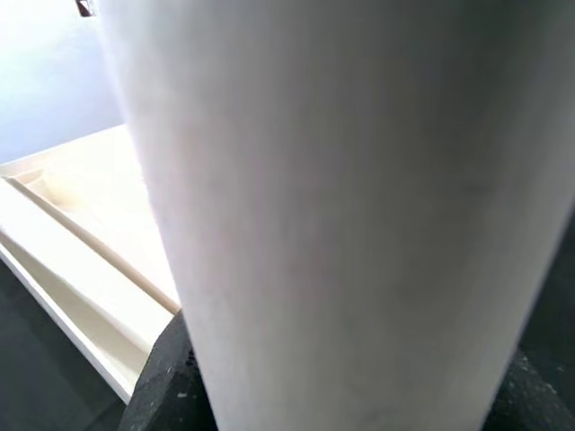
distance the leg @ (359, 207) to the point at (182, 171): 2.5 centimetres
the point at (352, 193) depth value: 4.6 centimetres
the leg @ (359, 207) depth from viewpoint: 4.6 centimetres
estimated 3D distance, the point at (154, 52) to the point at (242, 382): 5.3 centimetres
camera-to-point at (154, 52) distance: 4.6 centimetres
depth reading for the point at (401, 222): 4.7 centimetres
